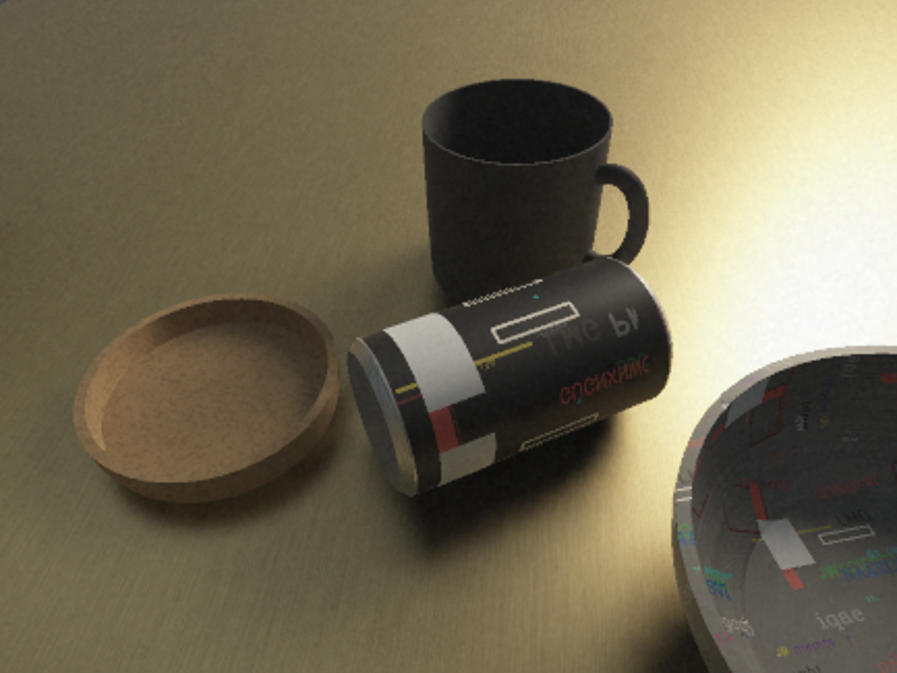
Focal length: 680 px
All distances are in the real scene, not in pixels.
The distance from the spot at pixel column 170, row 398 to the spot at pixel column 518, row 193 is 0.19 meters.
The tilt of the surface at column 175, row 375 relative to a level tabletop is 0°.
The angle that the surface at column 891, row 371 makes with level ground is 84°.
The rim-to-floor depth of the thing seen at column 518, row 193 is 0.08 meters.
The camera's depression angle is 43°.
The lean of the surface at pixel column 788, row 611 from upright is 90°.
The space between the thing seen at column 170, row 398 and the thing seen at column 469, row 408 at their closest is 0.01 meters.
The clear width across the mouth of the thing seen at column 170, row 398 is 0.11 meters.
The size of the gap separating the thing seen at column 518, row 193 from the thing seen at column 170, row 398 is 0.07 meters.
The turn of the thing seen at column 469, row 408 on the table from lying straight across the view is 25°.
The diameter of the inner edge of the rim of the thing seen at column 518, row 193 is 0.09 meters.
